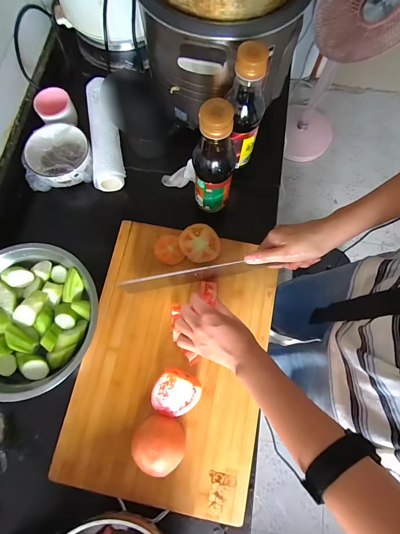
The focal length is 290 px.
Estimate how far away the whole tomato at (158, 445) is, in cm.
42.0
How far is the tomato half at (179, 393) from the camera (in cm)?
44.1
